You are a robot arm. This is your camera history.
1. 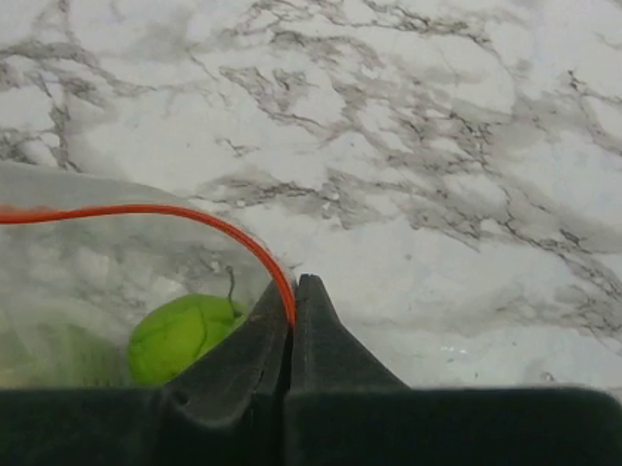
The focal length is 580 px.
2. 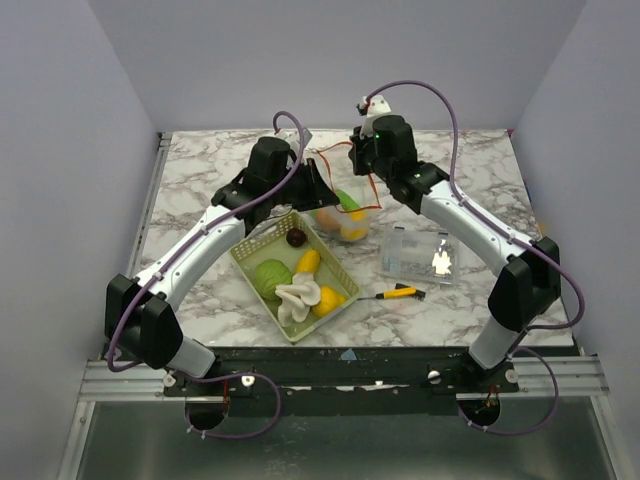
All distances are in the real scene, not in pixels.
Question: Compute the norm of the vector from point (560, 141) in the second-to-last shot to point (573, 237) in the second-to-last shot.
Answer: 0.070 metres

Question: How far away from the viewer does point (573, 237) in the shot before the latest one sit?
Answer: 0.383 metres

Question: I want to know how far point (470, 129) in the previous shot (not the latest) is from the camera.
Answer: 0.408 metres

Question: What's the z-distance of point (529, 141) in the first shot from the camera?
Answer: 0.402 metres

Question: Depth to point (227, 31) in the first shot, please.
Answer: 0.446 metres

